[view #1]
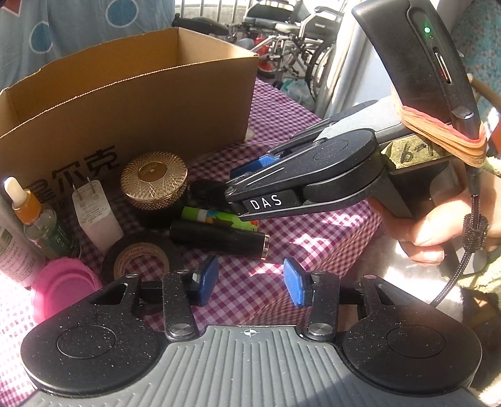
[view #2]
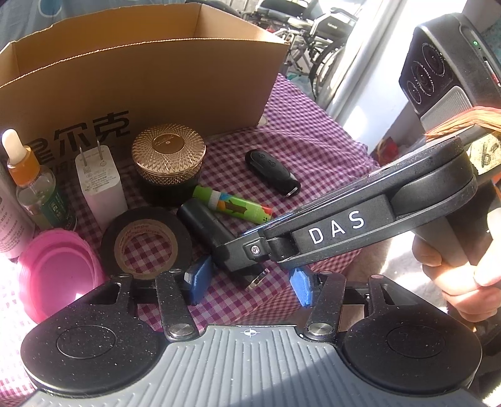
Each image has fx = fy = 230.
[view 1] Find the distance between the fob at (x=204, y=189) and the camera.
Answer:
Approximately 20.2 cm
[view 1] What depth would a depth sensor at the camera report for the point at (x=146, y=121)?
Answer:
Approximately 16.9 cm
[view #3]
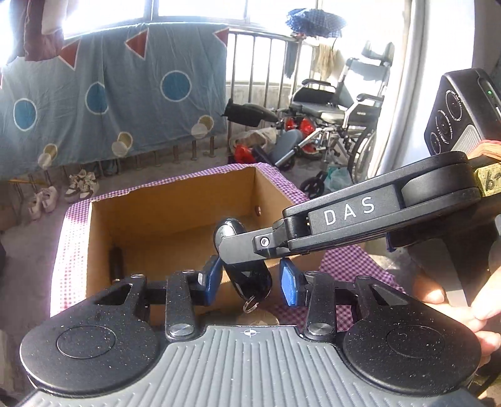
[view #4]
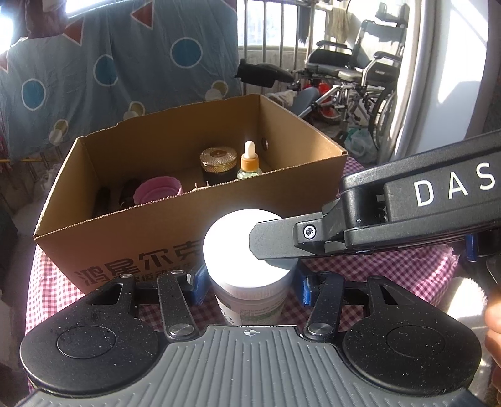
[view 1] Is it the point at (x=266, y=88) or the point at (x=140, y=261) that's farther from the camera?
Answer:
The point at (x=266, y=88)
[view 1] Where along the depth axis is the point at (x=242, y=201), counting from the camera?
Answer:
Approximately 12.1 cm
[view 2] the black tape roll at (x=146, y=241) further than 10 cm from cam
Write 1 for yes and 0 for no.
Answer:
1
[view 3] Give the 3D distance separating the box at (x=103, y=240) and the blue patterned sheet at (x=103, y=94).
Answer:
Approximately 120.2 cm
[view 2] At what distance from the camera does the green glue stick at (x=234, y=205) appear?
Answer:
Approximately 17.5 cm
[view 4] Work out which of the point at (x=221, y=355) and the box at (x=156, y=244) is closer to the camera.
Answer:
The point at (x=221, y=355)
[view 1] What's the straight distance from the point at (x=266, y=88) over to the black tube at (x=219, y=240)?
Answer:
Approximately 31.5 cm
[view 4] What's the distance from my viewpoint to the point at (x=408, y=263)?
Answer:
Approximately 23.4 cm
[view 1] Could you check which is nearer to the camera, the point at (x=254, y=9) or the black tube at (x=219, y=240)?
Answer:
The black tube at (x=219, y=240)
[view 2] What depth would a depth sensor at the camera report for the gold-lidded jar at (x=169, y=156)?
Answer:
Approximately 14.7 cm
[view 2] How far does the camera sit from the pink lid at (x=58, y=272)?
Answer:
Approximately 11.4 cm
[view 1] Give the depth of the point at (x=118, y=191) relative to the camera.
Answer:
Approximately 19.7 cm
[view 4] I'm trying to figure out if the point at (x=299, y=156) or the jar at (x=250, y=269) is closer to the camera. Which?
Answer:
The jar at (x=250, y=269)
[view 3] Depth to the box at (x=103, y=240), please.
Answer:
Approximately 31.5 cm
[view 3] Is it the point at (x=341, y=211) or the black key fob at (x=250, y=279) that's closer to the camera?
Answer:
The point at (x=341, y=211)
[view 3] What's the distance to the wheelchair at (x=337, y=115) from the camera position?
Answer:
Approximately 115.0 cm
